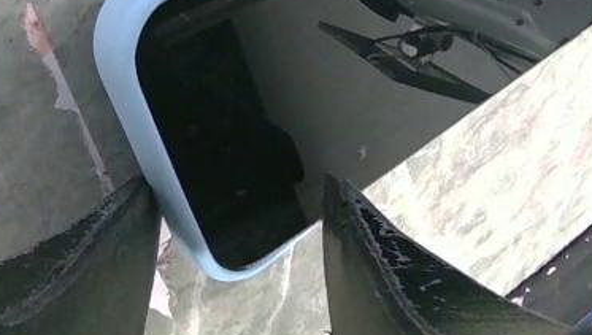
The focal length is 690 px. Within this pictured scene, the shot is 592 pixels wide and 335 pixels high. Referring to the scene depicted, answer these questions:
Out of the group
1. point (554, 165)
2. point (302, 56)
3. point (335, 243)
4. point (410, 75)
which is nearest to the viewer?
point (335, 243)

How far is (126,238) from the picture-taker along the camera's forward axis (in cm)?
10.9

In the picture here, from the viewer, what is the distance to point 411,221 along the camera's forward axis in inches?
8.68

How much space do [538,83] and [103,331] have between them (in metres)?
0.179

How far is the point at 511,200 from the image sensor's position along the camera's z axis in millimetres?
253

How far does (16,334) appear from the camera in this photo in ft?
0.213

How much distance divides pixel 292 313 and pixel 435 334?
0.459 ft

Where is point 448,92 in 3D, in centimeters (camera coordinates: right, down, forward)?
(4.0, -2.0, 18.1)

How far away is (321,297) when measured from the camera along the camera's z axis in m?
0.210

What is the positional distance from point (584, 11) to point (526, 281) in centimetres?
12.9

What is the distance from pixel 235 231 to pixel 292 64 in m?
0.037

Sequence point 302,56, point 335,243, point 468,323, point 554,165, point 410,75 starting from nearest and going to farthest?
point 468,323
point 335,243
point 302,56
point 410,75
point 554,165

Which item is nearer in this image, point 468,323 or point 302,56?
point 468,323

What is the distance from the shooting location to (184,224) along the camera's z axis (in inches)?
5.52

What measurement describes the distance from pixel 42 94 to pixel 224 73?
0.035 meters

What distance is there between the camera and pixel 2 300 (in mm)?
79

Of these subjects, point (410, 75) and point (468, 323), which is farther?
point (410, 75)

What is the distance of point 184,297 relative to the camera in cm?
17.5

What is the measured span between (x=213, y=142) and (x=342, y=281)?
0.159 ft

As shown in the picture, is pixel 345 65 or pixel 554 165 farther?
pixel 554 165

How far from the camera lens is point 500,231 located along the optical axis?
25.8 cm

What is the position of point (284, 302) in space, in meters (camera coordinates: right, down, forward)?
(-0.003, 0.038, 0.201)

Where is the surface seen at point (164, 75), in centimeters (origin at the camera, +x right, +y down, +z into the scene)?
(-2.3, -1.6, 11.9)
